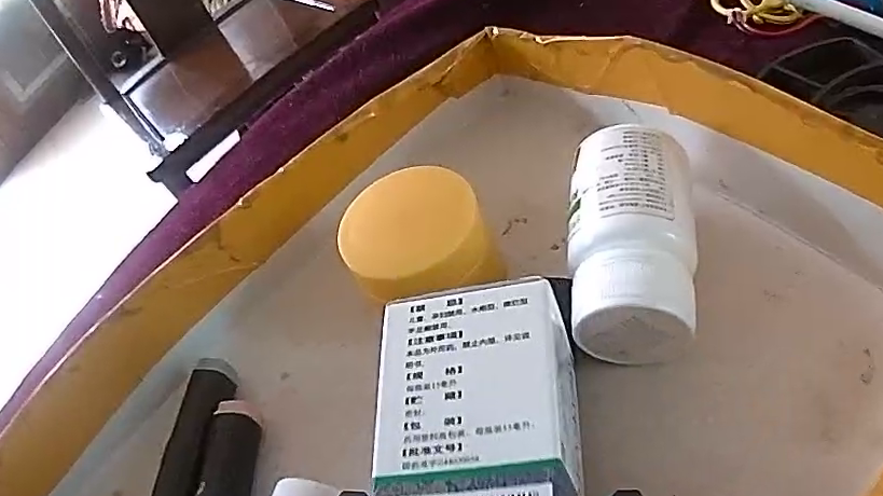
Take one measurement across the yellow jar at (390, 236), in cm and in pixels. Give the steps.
True size: about 4.0 cm
Edges: (337, 247), (483, 217)
Size in the image = sqrt((483 - 337)^2 + (247 - 217)^2) = 149 px
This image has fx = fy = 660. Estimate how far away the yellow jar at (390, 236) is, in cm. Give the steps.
Depth = focal length * true size / size in the image = 660 * 4.0 / 149 = 17.7 cm
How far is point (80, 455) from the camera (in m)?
0.189
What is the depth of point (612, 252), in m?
0.151
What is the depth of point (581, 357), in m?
0.172
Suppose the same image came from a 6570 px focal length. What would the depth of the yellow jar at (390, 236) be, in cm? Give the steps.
Depth = focal length * true size / size in the image = 6570 * 4.0 / 149 = 176.4 cm
